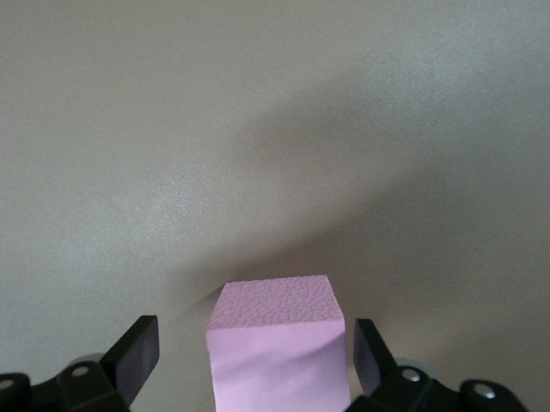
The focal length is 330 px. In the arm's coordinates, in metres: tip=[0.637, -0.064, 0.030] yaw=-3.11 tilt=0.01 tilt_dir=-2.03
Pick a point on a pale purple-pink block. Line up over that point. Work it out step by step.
Pale purple-pink block: pixel (276, 339)
Going straight down, the gripper lands at: (256, 335)
Error right in the image: about 0.010 m
Error up in the image: about 0.012 m
Image right, in the arm's axes = (cos(yaw), sin(yaw)) = (cos(-3.11), sin(-3.11)) = (-1.000, -0.032)
Image up, in the arm's axes = (-sin(yaw), cos(yaw)) = (0.032, -1.000)
Move = error right * image right + error up * image up = 0.010 * (-1.000, -0.032) + 0.012 * (0.032, -1.000) = (-0.010, -0.012) m
New position = tip + move = (0.637, -0.064) + (-0.010, -0.012) = (0.627, -0.076) m
Length of the move = sqrt((-0.010)^2 + (-0.012)^2) = 0.016 m
Lined up already (within 0.02 m)? 0.016 < 0.02, so yes
